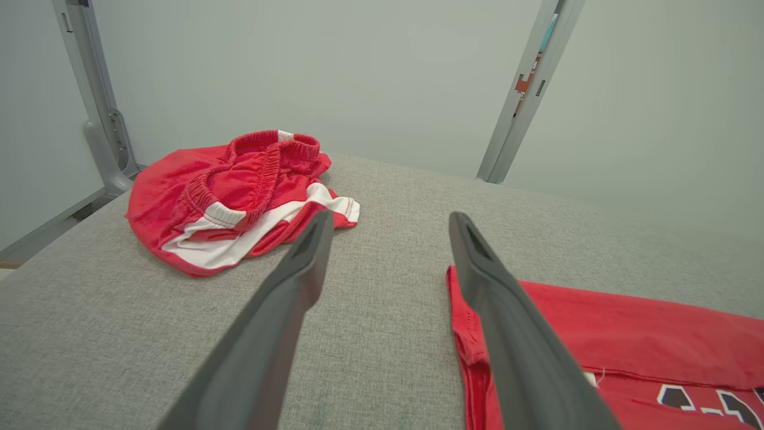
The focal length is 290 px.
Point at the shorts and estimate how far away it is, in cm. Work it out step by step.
Position in the image: (233, 197)
Edges: (135, 233), (329, 166)
Span in the image = √((329 − 135)² + (233 − 166)²) = 205 px
Real span ≈ 18.4 cm
Distance from the camera = focal length × real span ÷ span in the image = 290 × 18.4 ÷ 205 = 26.0 cm
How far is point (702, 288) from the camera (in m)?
0.298
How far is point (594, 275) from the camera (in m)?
0.286
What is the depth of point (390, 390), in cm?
17.3
